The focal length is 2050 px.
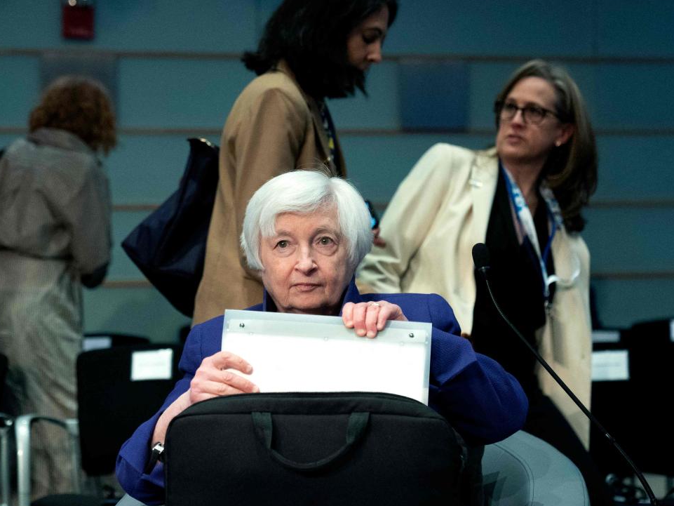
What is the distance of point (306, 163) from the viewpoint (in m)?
5.17

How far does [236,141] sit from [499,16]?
6864 millimetres

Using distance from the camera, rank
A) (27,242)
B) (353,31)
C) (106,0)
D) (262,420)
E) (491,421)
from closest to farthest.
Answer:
(262,420) < (491,421) < (353,31) < (27,242) < (106,0)

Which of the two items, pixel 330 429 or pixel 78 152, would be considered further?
pixel 78 152

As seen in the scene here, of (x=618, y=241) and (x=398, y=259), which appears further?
(x=618, y=241)

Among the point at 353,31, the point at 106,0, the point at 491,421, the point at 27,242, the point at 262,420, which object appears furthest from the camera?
the point at 106,0

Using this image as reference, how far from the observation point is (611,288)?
11.9 meters

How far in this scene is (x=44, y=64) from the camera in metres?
10.9

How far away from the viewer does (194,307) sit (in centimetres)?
535

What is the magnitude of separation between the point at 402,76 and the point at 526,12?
81 centimetres

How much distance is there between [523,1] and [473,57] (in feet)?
1.41

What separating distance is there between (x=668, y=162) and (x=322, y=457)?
9.04 meters

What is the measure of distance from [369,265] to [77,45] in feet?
18.6

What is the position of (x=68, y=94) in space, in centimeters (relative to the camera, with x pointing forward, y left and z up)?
(836, 110, 65)

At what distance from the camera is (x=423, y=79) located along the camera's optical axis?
11650mm

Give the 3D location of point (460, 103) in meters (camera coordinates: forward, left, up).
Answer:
(11.75, -0.71, 0.86)

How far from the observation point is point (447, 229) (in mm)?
5662

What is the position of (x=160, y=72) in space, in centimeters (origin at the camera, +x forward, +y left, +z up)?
(1120, 97, 99)

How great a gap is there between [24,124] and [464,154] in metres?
5.52

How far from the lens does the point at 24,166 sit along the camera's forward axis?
810 centimetres

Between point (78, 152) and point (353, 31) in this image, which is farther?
point (78, 152)

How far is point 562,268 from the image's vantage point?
590 cm

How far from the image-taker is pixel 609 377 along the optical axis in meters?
7.22
